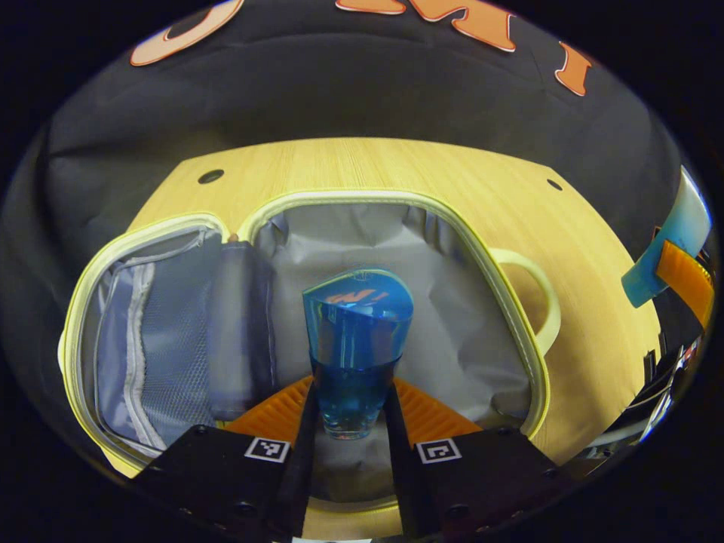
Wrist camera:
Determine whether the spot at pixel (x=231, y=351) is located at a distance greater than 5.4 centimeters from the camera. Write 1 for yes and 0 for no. 1
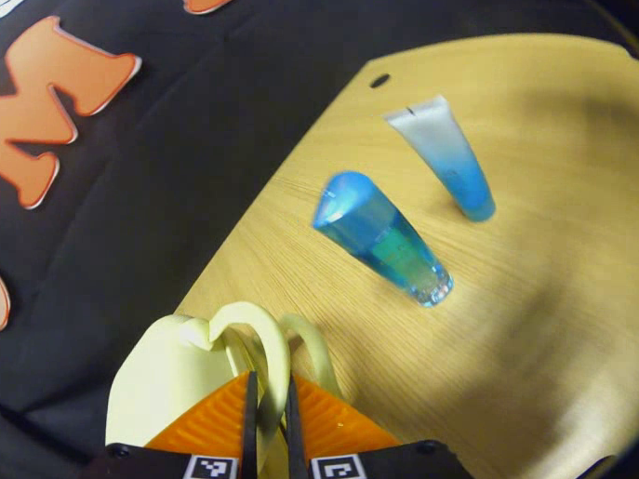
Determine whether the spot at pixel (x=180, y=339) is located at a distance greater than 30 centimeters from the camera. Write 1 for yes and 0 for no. 0
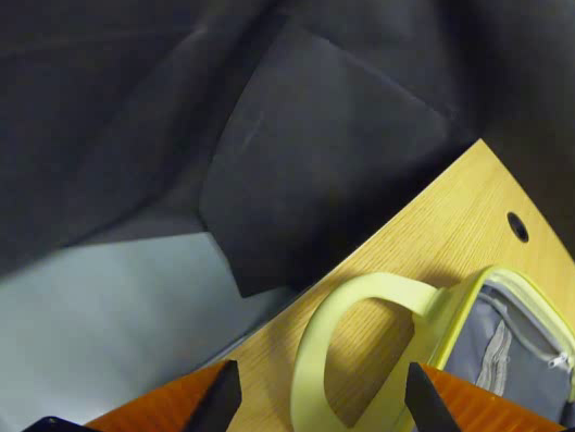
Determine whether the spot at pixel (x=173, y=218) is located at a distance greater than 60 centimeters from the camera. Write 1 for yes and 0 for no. 1
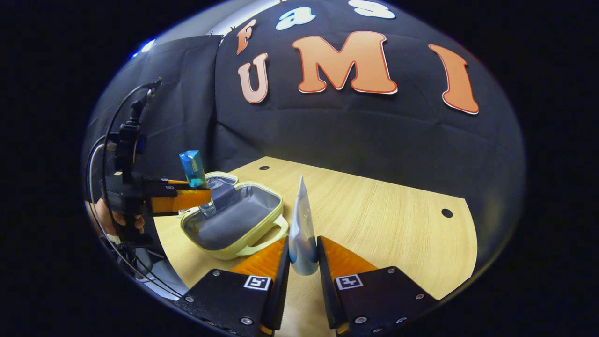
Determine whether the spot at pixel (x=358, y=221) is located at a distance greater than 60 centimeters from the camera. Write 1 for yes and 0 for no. 0
